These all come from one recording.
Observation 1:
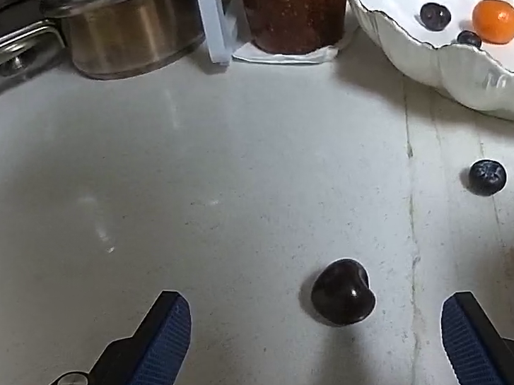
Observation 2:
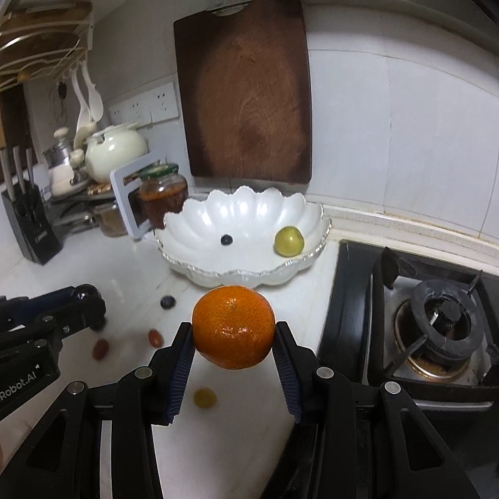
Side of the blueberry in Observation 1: right.
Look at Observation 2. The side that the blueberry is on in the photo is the left.
